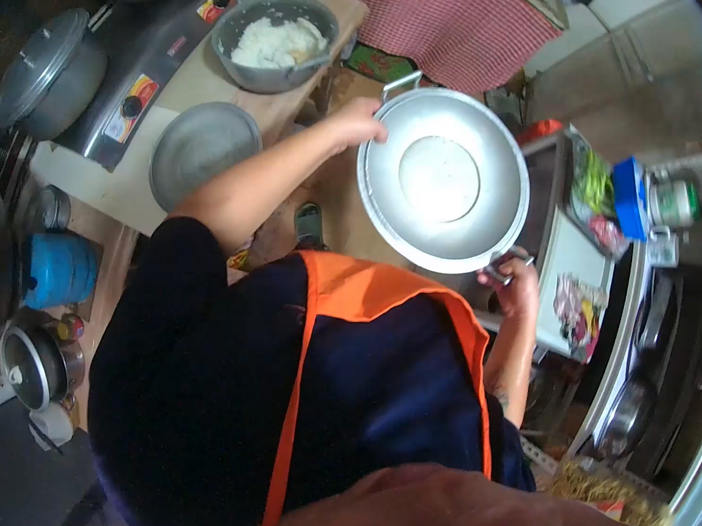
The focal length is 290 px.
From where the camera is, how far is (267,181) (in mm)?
311

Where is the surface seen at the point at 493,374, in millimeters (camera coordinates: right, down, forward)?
(213, 162, 374)

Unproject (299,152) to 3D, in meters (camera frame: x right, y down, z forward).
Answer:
(-0.058, -0.128, 0.316)

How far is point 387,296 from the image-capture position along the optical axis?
0.935 feet

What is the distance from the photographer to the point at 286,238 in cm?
119.9

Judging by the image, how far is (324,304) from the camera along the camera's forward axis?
0.249 metres

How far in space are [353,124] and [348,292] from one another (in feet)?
0.662

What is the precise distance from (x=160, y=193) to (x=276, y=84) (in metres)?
0.359

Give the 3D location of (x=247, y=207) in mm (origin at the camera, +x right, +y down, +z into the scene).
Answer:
(-112, -62, 301)

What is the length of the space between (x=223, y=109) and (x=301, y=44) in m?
0.256

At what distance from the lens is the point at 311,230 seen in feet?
3.902

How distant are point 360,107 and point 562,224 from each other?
1.874 feet

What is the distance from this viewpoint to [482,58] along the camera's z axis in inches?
37.79

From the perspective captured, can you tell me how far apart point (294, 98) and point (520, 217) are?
54.8 cm

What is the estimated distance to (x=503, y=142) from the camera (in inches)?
15.16

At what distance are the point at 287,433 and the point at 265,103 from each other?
665mm

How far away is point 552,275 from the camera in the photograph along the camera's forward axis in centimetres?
57.5

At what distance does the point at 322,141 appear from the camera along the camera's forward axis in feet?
1.059
